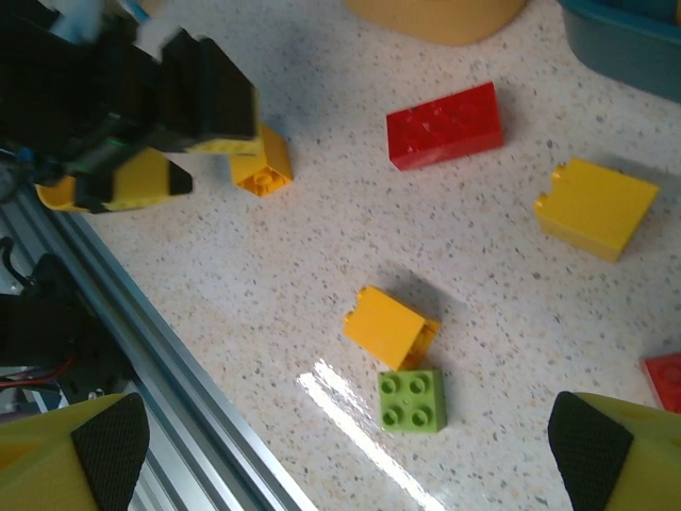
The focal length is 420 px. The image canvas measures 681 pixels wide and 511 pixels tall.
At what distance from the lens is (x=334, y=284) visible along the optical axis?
0.28 metres

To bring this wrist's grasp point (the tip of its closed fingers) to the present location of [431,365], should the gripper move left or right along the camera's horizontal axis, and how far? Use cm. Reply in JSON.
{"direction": "right", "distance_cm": 5.0}

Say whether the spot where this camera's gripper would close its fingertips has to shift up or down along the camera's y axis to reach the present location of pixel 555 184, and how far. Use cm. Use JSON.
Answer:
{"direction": "up", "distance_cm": 7.0}

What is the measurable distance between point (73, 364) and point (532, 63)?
0.44 meters

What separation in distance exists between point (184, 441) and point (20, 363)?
0.536ft

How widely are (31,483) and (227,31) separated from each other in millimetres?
410

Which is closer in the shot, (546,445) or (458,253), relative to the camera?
(546,445)

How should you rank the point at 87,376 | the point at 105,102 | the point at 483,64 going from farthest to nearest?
the point at 87,376
the point at 483,64
the point at 105,102

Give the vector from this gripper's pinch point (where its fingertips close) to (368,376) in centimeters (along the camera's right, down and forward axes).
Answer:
(1.5, 3.6, 16.1)

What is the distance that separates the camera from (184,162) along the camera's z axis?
0.38m

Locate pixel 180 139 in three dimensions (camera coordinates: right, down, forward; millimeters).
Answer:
(-79, -58, 202)

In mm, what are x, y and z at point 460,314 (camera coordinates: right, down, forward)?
(67, 31, 236)

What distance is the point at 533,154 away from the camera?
0.764ft

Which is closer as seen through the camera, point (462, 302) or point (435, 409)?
point (435, 409)

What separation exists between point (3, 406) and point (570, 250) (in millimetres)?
514

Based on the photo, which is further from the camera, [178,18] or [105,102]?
[178,18]

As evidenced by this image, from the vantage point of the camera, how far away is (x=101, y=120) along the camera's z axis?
0.18m

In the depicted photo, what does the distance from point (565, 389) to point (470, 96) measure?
163 mm

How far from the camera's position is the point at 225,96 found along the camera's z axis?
0.22 m

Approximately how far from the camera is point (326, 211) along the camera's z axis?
0.959 ft

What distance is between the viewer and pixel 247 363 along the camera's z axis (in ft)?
0.98

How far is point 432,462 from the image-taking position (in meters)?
0.23

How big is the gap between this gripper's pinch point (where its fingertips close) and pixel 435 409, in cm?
13.7

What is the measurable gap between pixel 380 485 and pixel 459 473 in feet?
0.15

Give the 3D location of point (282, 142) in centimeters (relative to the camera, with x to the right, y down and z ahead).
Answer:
(-4.5, -9.0, 31.7)

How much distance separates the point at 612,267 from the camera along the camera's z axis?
205 mm

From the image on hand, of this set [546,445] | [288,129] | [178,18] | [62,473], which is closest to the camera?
[62,473]
